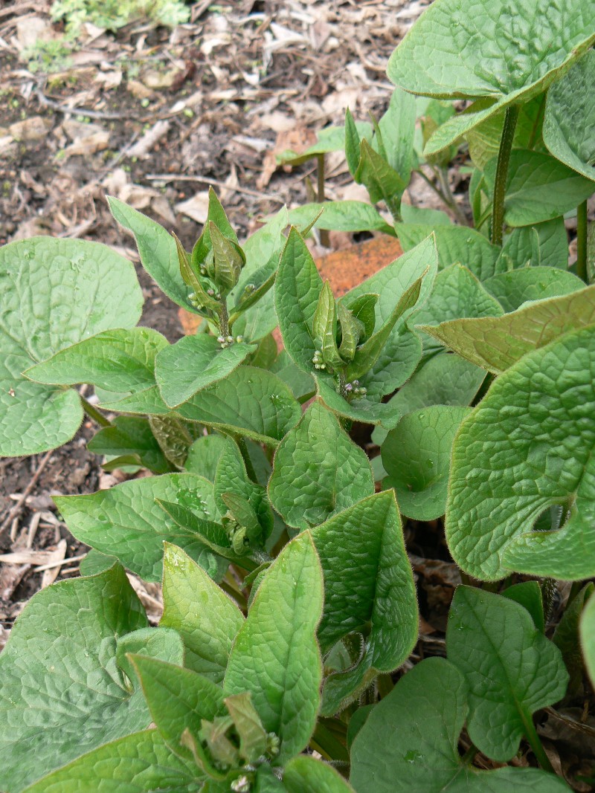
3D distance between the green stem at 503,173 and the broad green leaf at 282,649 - 359 millimetres
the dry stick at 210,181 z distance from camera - 1065 millimetres
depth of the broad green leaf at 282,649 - 518 millimetres
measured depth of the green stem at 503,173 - 707 millimetres
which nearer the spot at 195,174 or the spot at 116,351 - The spot at 116,351
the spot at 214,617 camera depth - 564 millimetres
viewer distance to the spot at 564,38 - 642 millimetres
